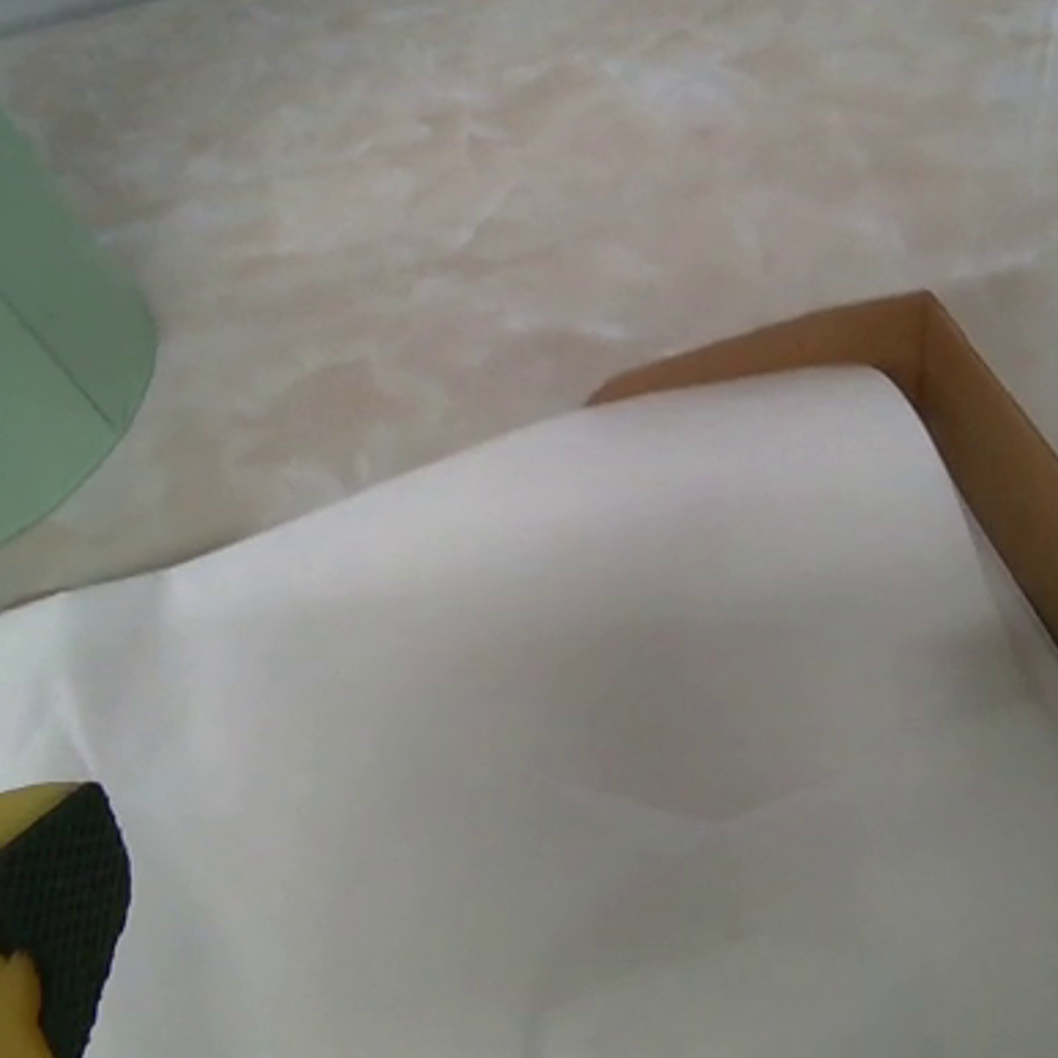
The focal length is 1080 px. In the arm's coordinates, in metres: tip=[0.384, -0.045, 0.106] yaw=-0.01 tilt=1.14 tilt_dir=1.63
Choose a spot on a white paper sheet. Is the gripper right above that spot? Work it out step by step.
White paper sheet: at (589, 698)
Going straight down, the gripper lands at: (742, 1040)
Error right in the picture ≈ -0.019 m
Error up in the picture ≈ 0.044 m
Picture right, in the arm's axes = (cos(yaw), sin(yaw)) = (cos(-0.01), sin(-0.01)) = (1.000, -0.010)
Picture up, in the arm's axes = (-sin(yaw), cos(yaw)) = (0.010, 1.000)
Move = error right × picture right + error up × picture up = -0.019 × (1.000, -0.010) + 0.044 × (0.010, 1.000) = (-0.019, 0.044) m
New position = tip + move = (0.384, -0.045) + (-0.019, 0.044) = (0.365, -0.001) m
Length of the move = √((-0.019)² + 0.044²) = 0.048 m
Lined up (within 0.02 m)? 0.048 ≥ 0.02, so no
